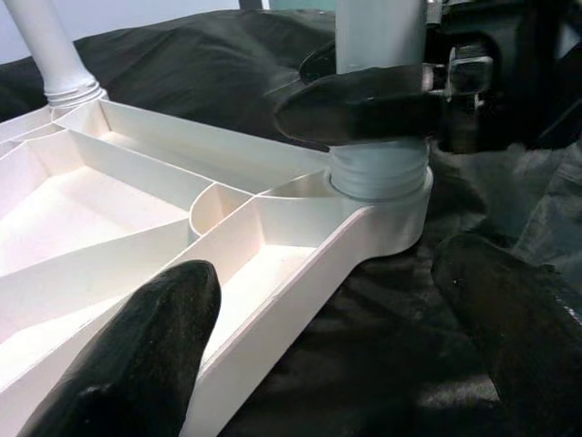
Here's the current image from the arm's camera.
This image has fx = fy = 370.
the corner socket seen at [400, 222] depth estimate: 17 centimetres.
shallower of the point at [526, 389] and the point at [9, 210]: The point at [526, 389].
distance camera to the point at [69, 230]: 23 centimetres.
